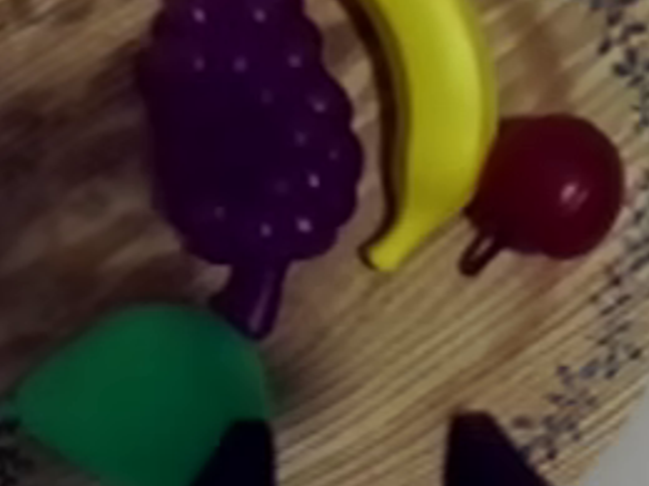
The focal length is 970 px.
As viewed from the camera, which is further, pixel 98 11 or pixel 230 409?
pixel 98 11

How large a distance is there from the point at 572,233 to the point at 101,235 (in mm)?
170

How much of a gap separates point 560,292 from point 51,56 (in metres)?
0.21

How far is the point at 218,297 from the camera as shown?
0.34 meters

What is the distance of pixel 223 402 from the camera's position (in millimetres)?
309

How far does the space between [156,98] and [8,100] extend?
0.237 ft

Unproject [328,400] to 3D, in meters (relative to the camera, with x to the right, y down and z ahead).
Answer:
(0.001, 0.059, 0.358)

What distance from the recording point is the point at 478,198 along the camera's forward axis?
34.0cm

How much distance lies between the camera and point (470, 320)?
0.36 metres

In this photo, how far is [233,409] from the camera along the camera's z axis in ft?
1.01

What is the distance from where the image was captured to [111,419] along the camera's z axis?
0.31 m

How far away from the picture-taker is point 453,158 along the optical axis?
1.073ft

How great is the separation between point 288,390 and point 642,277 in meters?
0.14

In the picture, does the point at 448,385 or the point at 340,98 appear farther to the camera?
the point at 448,385

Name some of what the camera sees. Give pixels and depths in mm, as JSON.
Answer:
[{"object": "grapes", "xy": [248, 113], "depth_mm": 304}, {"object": "pear", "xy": [138, 400], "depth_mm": 308}]

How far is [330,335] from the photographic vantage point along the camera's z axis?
357 mm

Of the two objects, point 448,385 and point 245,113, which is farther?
point 448,385

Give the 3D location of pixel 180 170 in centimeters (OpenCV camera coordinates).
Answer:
(-4.6, -2.3, 31.1)
